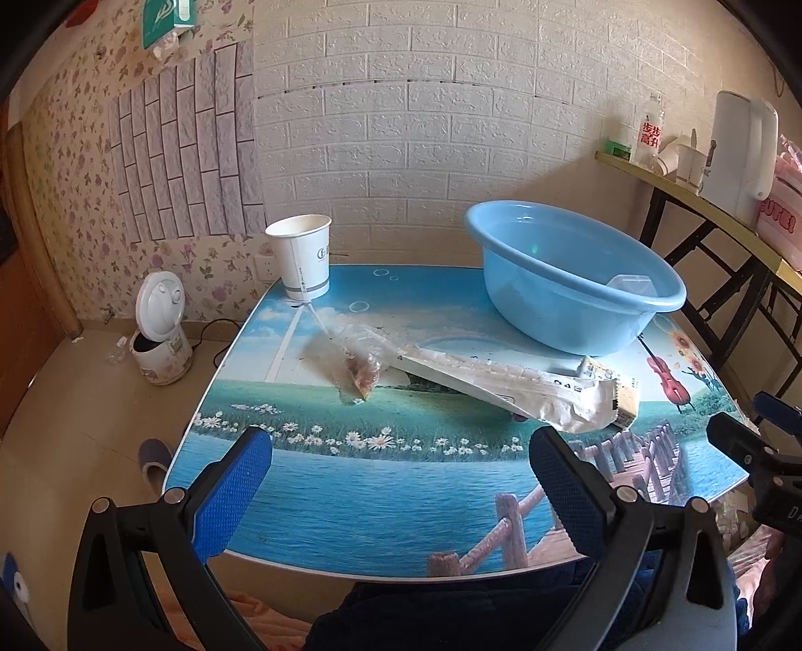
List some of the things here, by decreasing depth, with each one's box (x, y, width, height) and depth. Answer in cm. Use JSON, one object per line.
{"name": "white rice cooker", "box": [130, 271, 62, 115], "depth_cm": 80.2}
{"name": "slipper", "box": [138, 439, 34, 58], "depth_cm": 61.1}
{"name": "green box", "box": [604, 140, 28, 21], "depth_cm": 51.2}
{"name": "white paper cup", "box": [266, 214, 65, 87], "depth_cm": 28.8}
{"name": "clear plastic bag", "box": [332, 323, 65, 77], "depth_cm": 22.6}
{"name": "blue plastic basin", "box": [466, 201, 220, 155], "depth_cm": 19.7}
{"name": "white plastic package", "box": [390, 346, 228, 88], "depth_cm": 17.9}

